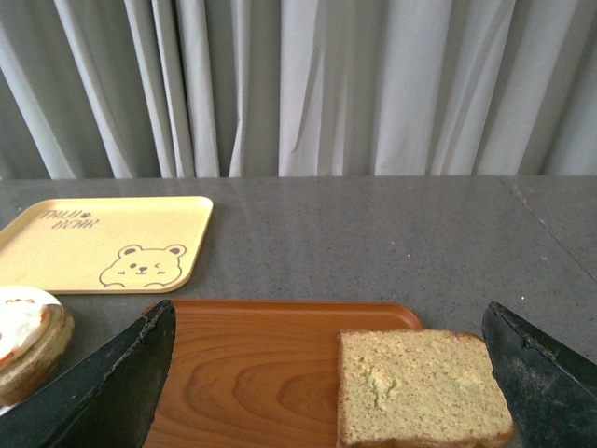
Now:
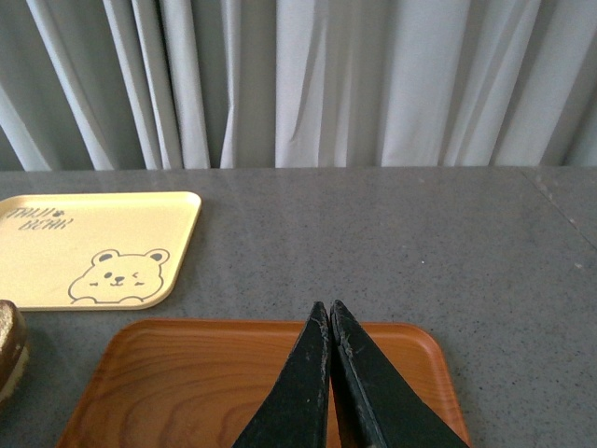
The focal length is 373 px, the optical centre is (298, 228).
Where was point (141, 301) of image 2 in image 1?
[163, 286]
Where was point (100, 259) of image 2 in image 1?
[125, 253]
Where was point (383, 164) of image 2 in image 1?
[376, 173]
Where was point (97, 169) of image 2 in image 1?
[117, 177]
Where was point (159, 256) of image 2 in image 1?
[177, 250]
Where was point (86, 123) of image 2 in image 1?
[110, 136]
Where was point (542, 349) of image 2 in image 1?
hidden
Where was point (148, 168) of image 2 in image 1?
[164, 177]
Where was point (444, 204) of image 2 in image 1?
[429, 208]
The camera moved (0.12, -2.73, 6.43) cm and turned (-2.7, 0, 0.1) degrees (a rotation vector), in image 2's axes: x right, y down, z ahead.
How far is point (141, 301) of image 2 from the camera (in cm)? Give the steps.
Same point in image 1: (163, 286)
Lens distortion: small
With the camera's turn undone = (163, 286) rotated by (2.7, 0, -0.1) degrees = (164, 268)
Parallax in y = 268 − 301 = -33 px
Pixels from centre = 268 − 228 = 40 px
Depth = (focal length × move down − pixels from centre × move ahead) ÷ parallax = (373 × (-2.73) − 40 × 6.43) ÷ (-33) = (-1018.29 − 257.2) ÷ (-33) = -1275.49 ÷ (-33) = 38.7 cm
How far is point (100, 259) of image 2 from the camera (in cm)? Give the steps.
Same point in image 1: (125, 253)
Lens distortion: small
With the camera's turn undone = (125, 253) rotated by (2.7, 0, -0.1) degrees = (125, 236)
Parallax in x = 125 − 100 = 25 px
Pixels from centre = 125 − 298 = -173 px
Depth = (focal length × move right − pixels from centre × move ahead) ÷ parallax = (373 × 0.12 − (-173) × 6.43) ÷ 25 = (44.76 − (-1112.39)) ÷ 25 = 1157.15 ÷ 25 = 46.3 cm
